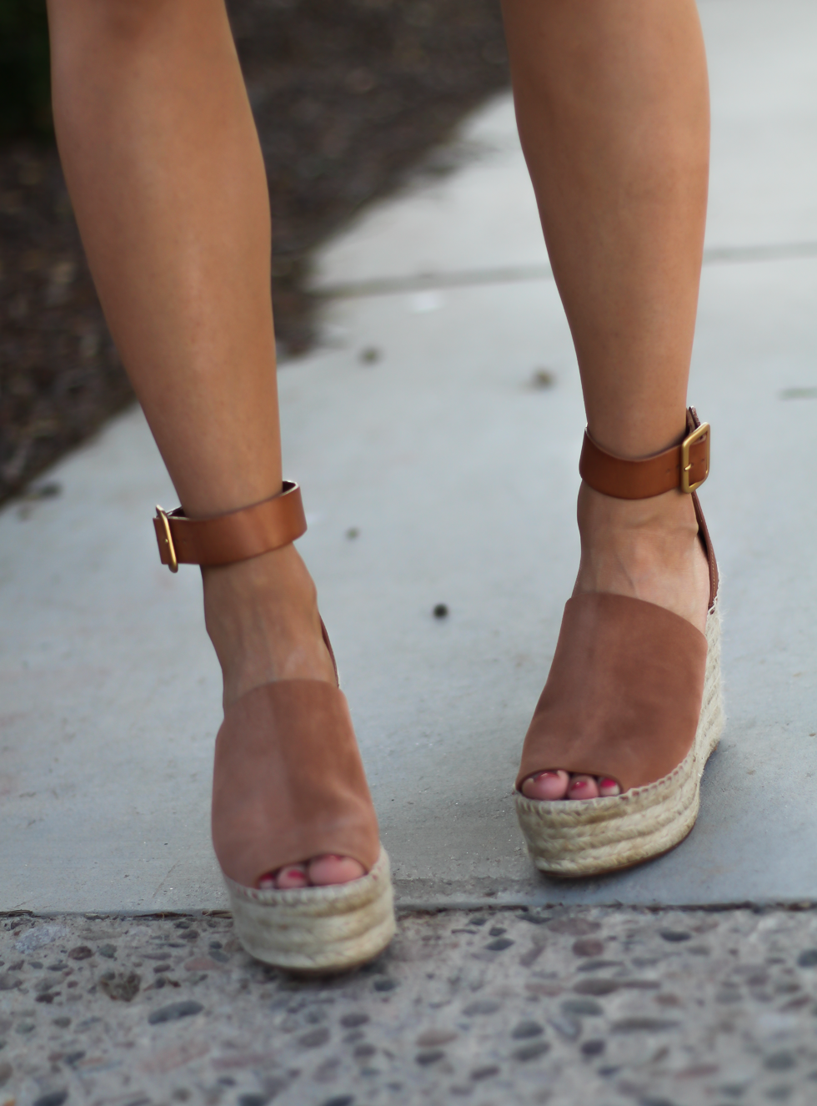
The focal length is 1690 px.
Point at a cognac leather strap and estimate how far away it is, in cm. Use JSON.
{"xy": [230, 531], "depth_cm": 92.7}
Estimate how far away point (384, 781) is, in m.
1.06
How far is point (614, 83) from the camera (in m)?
0.91
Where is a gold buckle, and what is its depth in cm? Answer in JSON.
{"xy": [685, 457], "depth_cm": 97.5}
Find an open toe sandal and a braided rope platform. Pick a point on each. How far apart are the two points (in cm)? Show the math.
Open toe sandal: pixel (287, 780), depth ≈ 90.0 cm
Braided rope platform: pixel (631, 810), depth ≈ 90.9 cm
Difference in the image plane ≈ 18.5 cm
Depth difference = 90.9 - 90.0 = 0.9 cm
Distance = √(difference in the image plane² + depth difference²) = √(18.5² + 0.9²) = 18.5 cm
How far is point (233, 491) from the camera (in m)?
0.93
